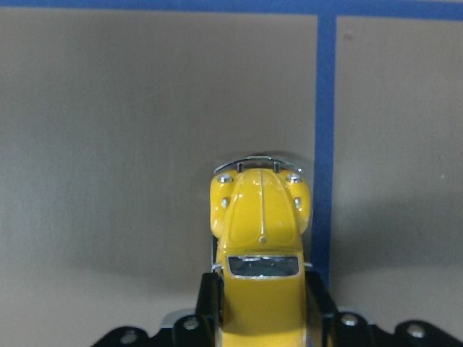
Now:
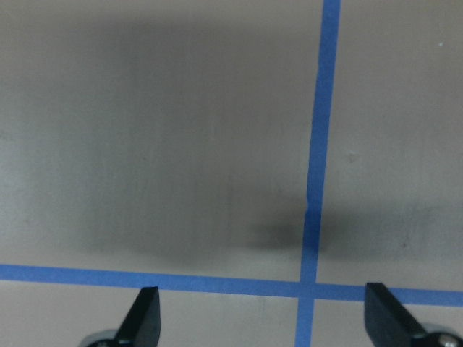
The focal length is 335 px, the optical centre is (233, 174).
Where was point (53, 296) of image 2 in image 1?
out of view
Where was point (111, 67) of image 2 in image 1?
[83, 220]
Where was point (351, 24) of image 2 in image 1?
[345, 156]
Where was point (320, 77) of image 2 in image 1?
[315, 214]
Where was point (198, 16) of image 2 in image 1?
[177, 159]
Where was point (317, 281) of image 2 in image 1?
out of view
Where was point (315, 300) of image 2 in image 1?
out of view
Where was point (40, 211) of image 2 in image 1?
out of view
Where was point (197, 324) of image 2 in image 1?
out of view
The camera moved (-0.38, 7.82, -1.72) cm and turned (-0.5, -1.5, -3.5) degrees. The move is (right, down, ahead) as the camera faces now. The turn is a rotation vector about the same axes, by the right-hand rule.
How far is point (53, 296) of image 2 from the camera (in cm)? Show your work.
Match in image 1: out of view, so can't triangulate
Estimated depth ≈ 20.1 cm
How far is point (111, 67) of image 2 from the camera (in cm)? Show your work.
Match in image 1: (83, 220)
Lens distortion: small
Corrected for the turn = (83, 220) rotated by (0.5, 1.5, 3.5) degrees = (91, 208)
Disparity in y = 208 - 67 = 141 px
Pixels from centre = 208 - 174 = 34 px
Depth = (focal length · move down - pixels from centre · move ahead) / disparity = (335 · 7.82 - 34 · (-1.72)) / 141 = (2619.7 - (-58.48)) / 141 = 2678.18 / 141 = 19.0 cm
